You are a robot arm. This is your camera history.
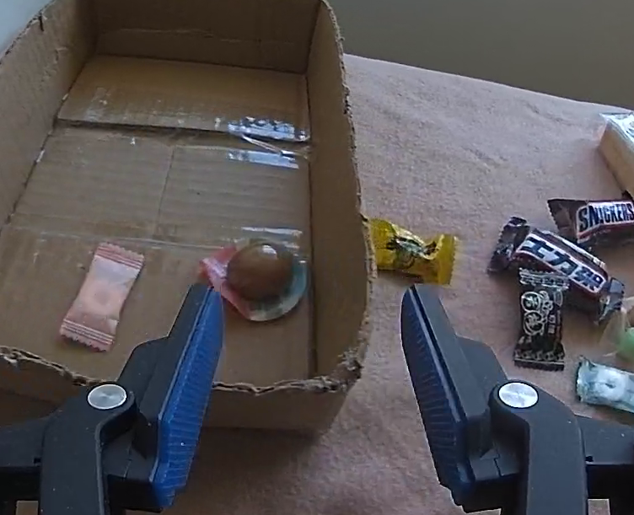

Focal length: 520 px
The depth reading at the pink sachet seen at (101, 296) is 20.7cm.
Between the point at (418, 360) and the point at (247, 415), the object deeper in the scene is the point at (247, 415).
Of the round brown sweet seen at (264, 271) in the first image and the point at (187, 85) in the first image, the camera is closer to the round brown sweet seen at (264, 271) in the first image.
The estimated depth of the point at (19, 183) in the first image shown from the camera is 23.8cm.
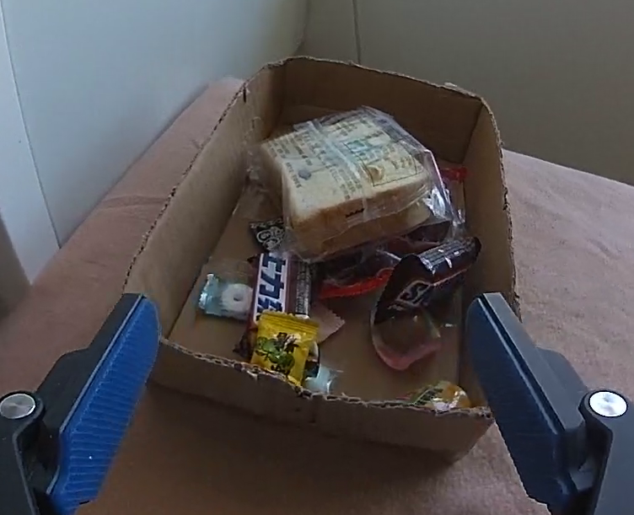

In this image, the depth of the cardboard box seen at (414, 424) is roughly 20.2cm.
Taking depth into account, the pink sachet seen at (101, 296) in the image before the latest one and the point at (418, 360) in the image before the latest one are 15.1cm apart.
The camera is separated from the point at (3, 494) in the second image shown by 5.9cm.
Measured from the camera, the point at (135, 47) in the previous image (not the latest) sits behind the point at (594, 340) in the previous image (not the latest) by 7.1cm.
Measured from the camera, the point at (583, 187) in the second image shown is 40.4cm away.
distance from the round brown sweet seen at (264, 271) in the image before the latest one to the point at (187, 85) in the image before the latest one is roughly 15.9cm
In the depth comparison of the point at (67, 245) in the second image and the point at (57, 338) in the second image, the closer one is the point at (57, 338) in the second image.
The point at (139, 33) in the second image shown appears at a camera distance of 32.4cm.
